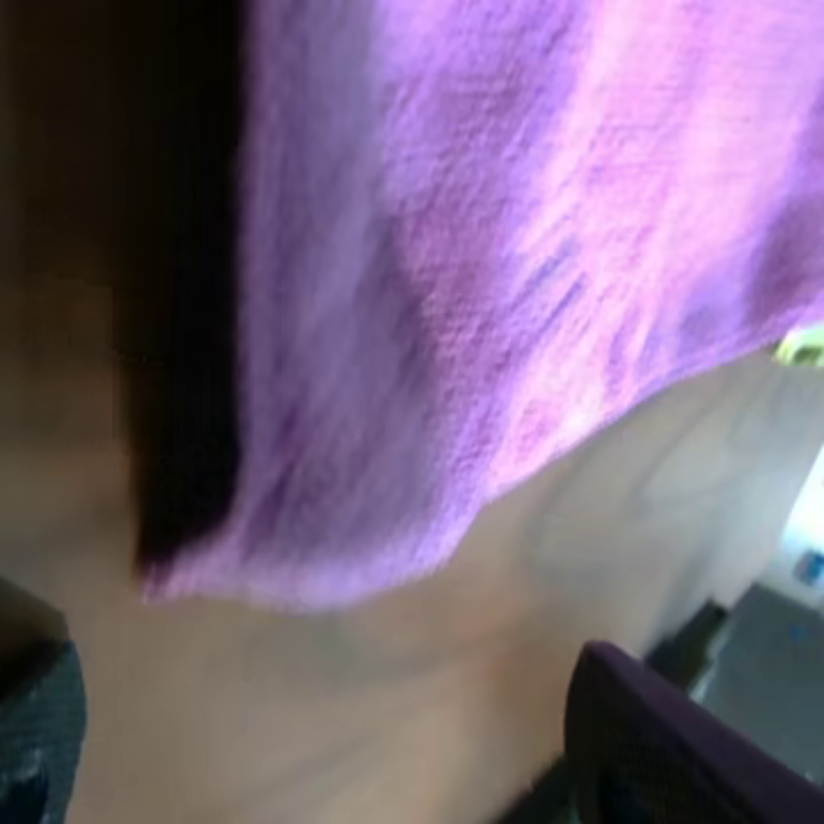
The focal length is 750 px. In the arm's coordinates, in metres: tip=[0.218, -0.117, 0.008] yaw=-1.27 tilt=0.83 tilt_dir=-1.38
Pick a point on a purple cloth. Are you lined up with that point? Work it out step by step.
Purple cloth: at (552, 207)
Going straight down, the gripper lands at: (184, 580)
Offset right in the image: about 0.072 m
Offset up in the image: about 0.044 m
Image right, in the arm's axes = (cos(yaw), sin(yaw)) = (cos(-1.27), sin(-1.27)) = (0.296, -0.955)
Image up, in the arm's axes = (-sin(yaw), cos(yaw)) = (0.955, 0.296)
Move = offset right * image right + offset up * image up = 0.072 * (0.296, -0.955) + 0.044 * (0.955, 0.296) = (0.063, -0.056) m
Target = tip + move = (0.218, -0.117) + (0.063, -0.056) = (0.281, -0.173) m
Length of the move = sqrt(0.063^2 + (-0.056)^2) = 0.084 m
Lined up (within 0.02 m)? 0.084 >= 0.02, so no
